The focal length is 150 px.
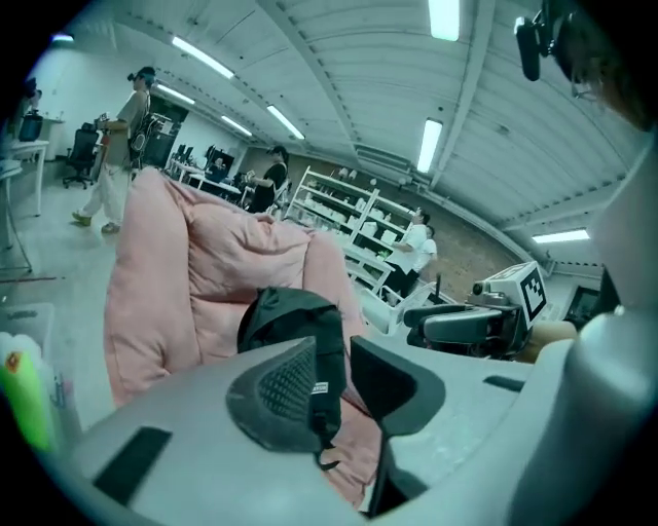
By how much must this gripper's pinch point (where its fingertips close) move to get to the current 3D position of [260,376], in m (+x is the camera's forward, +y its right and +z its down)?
(-0.053, -0.039, -0.002)

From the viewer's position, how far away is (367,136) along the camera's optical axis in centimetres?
268.3

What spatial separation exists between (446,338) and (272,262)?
40.7 cm

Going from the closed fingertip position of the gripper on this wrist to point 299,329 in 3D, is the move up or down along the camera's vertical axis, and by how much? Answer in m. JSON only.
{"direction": "down", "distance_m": 0.083}

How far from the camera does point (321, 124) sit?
286.4cm

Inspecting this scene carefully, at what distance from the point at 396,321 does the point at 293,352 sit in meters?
1.212

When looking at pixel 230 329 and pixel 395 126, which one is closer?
pixel 230 329

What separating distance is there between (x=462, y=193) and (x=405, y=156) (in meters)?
1.460

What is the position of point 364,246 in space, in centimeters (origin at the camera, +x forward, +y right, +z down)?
(353.5, 77.7, -37.4)

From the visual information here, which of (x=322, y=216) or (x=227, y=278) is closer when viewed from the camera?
(x=227, y=278)

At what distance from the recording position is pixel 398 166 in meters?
2.923

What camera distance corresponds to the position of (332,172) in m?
3.865

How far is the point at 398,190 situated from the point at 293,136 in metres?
3.044

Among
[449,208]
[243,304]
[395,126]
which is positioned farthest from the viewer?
[449,208]

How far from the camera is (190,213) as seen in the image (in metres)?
0.243

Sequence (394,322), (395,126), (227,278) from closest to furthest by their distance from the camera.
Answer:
(227,278), (394,322), (395,126)

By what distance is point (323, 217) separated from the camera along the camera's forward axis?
374.5 centimetres

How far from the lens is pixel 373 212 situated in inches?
130.87

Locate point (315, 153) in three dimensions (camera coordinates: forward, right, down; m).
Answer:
(4.058, -0.471, -3.239)

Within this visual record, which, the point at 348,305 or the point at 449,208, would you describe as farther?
the point at 449,208

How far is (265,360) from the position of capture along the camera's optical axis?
0.069 meters

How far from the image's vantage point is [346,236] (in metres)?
3.513

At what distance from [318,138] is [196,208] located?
4.565 m

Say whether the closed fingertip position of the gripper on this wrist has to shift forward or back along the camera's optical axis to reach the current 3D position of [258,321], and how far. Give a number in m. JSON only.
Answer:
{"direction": "forward", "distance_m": 0.149}

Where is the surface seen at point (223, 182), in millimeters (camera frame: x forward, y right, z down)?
(1887, -1593, -1188)

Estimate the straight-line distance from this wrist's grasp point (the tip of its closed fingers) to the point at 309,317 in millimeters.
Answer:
218

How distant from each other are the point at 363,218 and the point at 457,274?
8.526 feet
